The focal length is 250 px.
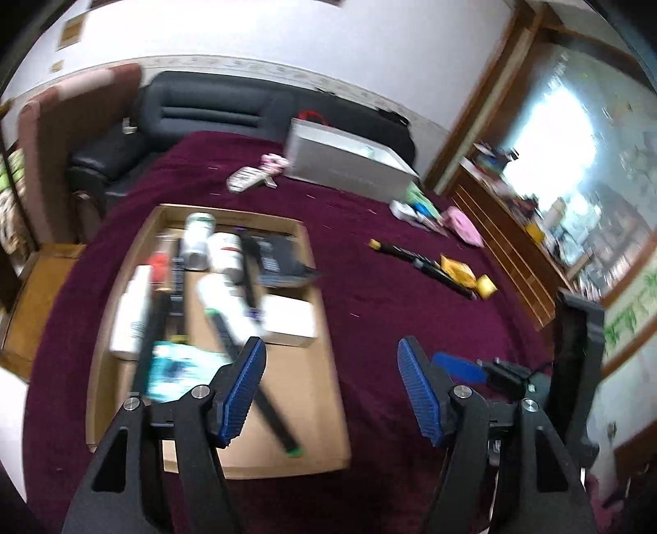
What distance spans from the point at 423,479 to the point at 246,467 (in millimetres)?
180

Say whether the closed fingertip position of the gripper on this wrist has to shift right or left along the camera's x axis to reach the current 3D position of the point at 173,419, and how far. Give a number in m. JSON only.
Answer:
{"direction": "left", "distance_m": 0.051}

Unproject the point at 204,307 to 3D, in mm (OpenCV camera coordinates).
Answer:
(-130, 31, 237)

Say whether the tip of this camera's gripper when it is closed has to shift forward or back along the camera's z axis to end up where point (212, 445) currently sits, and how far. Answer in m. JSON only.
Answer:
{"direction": "back", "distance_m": 0.075}

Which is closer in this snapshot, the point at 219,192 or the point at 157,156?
the point at 219,192

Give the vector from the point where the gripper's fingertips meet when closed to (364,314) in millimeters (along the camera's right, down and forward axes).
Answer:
(45, 12, 193)

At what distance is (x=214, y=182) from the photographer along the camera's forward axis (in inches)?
15.44

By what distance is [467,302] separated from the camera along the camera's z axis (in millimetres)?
439

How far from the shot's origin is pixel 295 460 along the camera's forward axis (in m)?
0.172

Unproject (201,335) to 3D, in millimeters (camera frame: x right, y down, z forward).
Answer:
(-124, 56, 216)

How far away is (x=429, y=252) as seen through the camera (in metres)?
0.506

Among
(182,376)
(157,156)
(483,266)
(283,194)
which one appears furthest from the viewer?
(157,156)

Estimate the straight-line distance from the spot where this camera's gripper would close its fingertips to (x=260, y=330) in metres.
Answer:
0.114

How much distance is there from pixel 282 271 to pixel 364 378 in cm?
14.3

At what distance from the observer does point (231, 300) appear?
223mm

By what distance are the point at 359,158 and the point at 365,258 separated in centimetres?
22.7

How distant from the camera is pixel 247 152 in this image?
0.522 meters

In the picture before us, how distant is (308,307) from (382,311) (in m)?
0.122

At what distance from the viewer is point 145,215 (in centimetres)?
28.0

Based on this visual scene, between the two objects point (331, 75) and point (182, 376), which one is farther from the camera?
point (331, 75)

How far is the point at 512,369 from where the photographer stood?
0.177 meters

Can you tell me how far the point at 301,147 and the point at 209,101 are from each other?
1.105 metres

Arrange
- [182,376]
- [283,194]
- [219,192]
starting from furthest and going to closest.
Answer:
[283,194] > [219,192] > [182,376]

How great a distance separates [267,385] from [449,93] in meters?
2.146

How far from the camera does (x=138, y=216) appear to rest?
0.272 meters

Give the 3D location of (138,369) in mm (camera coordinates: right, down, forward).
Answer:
(-154, 73, 149)

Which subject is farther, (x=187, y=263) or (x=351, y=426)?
(x=187, y=263)
